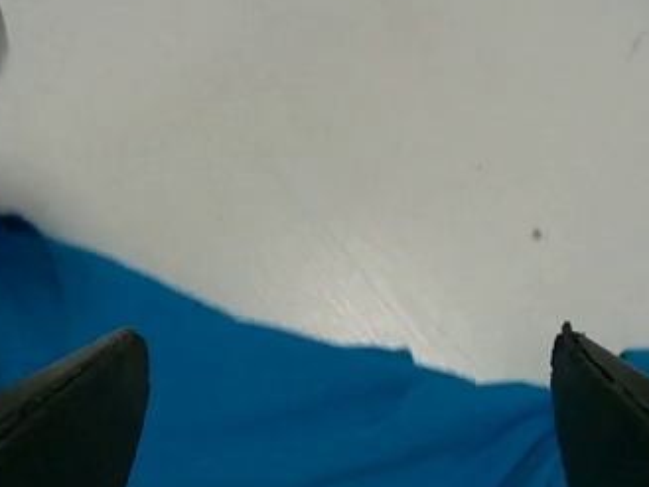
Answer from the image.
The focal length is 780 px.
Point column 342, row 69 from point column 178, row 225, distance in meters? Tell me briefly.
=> Somewhere around 0.149 meters.
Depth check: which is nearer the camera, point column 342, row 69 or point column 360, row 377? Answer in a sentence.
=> The nearer one is point column 360, row 377.
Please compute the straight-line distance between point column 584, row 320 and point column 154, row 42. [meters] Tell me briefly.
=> Around 0.331 meters.
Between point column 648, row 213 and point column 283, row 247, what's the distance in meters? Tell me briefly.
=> Looks like 0.221 meters.
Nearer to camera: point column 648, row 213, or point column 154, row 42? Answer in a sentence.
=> Point column 648, row 213 is in front.
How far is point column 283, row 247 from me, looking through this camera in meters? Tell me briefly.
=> About 0.460 meters from the camera.
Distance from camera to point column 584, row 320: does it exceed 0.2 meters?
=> Yes.
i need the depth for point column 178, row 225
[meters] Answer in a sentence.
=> I'd say 0.470 meters.
